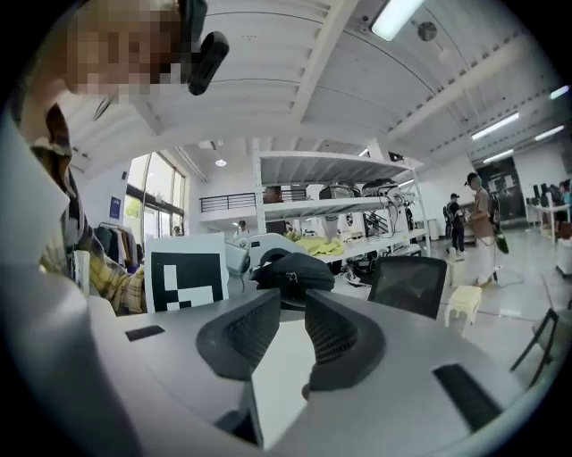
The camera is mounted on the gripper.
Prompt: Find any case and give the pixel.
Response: (x=293, y=270)

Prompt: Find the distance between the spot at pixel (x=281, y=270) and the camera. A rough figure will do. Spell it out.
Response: Twelve centimetres

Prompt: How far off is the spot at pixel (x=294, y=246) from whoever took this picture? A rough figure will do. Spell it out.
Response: Seventeen centimetres

